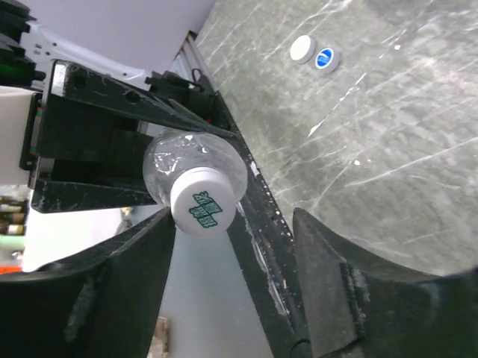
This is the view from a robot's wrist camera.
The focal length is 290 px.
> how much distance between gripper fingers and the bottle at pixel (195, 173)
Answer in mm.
31 mm
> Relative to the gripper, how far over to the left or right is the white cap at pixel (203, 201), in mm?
13 mm left
